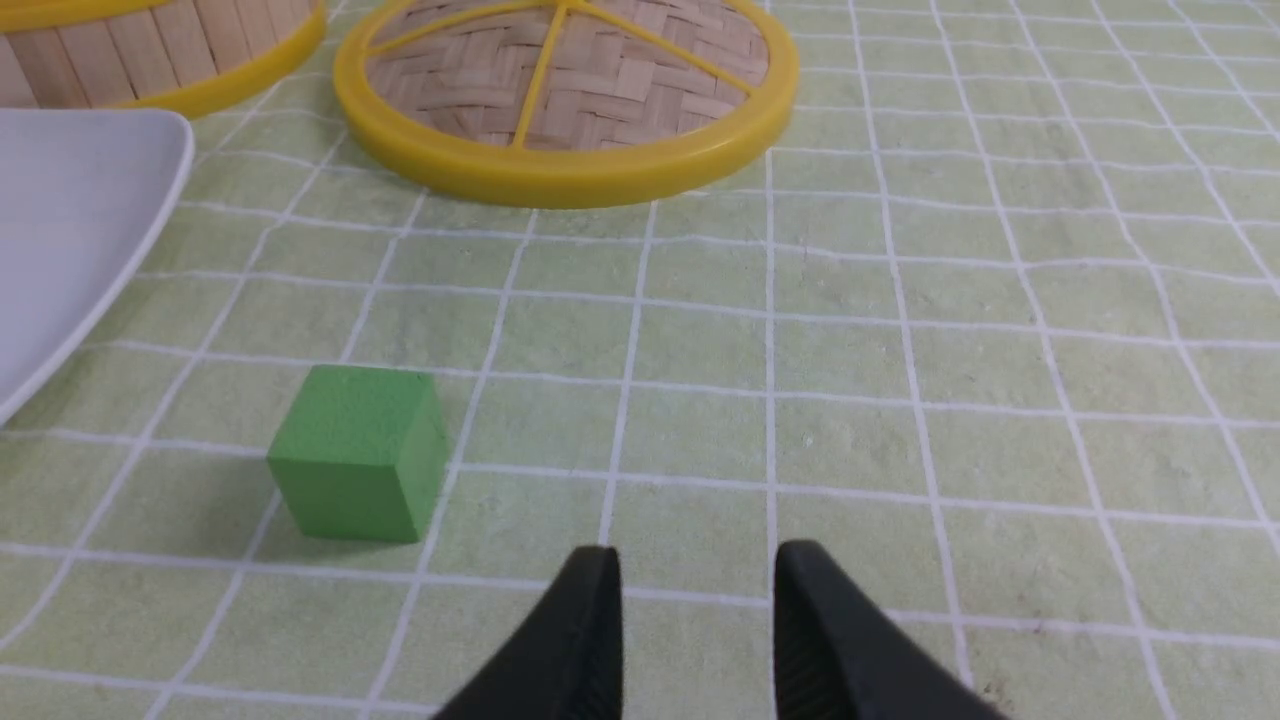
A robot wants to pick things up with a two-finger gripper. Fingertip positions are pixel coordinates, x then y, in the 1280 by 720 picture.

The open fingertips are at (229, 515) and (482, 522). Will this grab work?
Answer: Yes

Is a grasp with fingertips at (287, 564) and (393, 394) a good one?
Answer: Yes

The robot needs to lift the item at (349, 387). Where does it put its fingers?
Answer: [[259, 431], [487, 530]]

